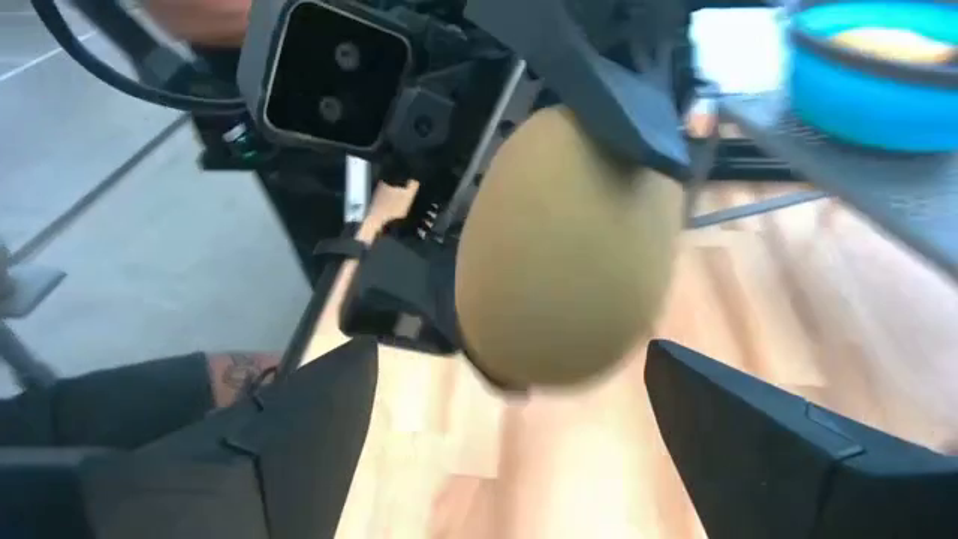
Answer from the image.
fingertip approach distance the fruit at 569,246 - 6 mm
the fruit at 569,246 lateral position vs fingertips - Right: 10 mm
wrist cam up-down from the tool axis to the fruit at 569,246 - Up: 23 mm
